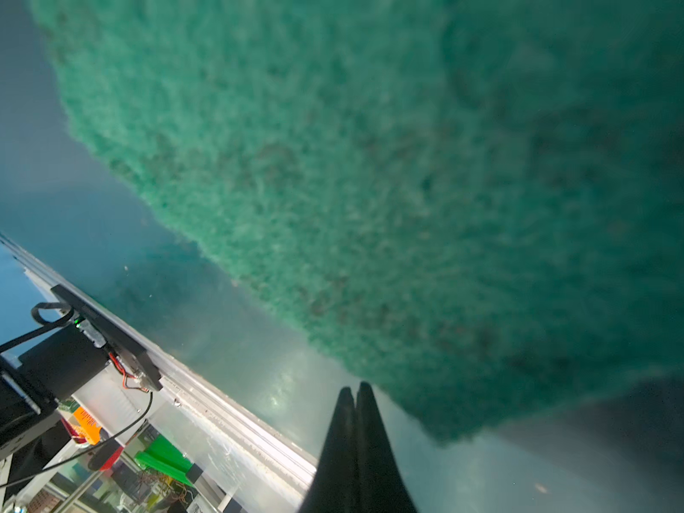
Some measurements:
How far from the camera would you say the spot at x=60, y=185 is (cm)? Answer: 17.0 cm.
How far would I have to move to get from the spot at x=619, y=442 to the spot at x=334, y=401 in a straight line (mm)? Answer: 92 mm.
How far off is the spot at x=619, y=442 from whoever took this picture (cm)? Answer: 6.3 cm.
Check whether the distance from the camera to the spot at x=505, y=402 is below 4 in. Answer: Yes.
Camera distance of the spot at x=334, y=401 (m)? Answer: 0.127 m.
